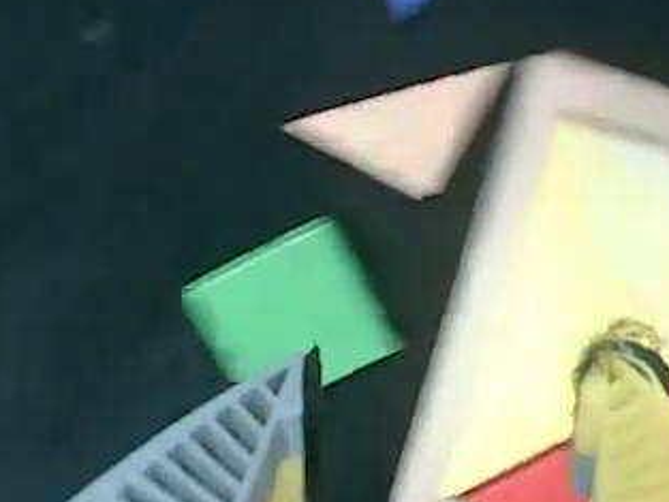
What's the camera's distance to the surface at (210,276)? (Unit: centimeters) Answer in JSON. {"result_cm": 22.0}
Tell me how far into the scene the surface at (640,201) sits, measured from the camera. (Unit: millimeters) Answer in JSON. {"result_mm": 223}
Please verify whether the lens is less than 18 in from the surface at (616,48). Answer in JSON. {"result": true}
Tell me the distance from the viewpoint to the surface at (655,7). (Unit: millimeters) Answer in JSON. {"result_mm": 213}
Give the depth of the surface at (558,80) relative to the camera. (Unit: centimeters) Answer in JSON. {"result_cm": 21.5}
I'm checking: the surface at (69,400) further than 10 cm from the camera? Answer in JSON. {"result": true}
